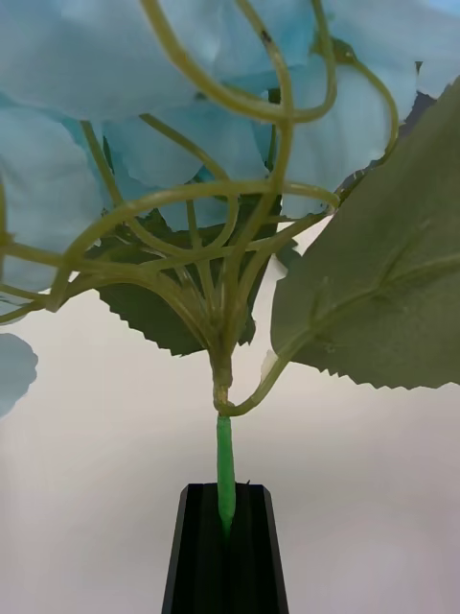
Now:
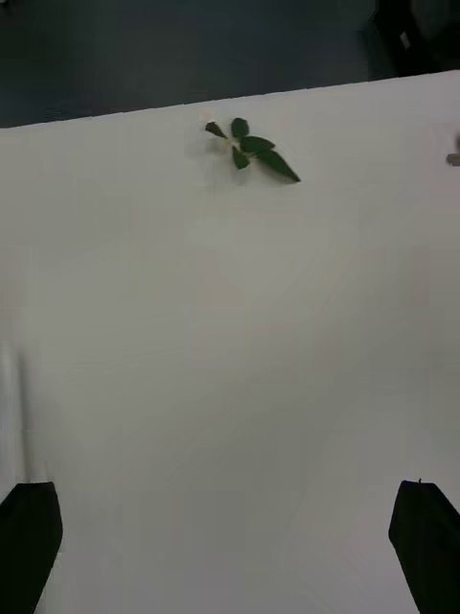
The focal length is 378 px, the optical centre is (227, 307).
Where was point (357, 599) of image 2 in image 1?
out of view
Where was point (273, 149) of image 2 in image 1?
[296, 247]
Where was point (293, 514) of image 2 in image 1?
out of view
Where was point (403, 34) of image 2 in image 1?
out of view
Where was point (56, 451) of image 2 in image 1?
out of view
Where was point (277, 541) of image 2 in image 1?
out of view
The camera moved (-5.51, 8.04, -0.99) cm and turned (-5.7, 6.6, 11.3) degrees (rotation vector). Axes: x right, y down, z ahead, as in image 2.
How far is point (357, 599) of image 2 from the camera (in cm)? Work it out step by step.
Same point in image 1: out of view, so can't triangulate
Depth by eye ≈ 42.7 cm
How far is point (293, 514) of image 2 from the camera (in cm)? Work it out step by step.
Same point in image 1: out of view, so can't triangulate
Depth by eye ≈ 42.4 cm
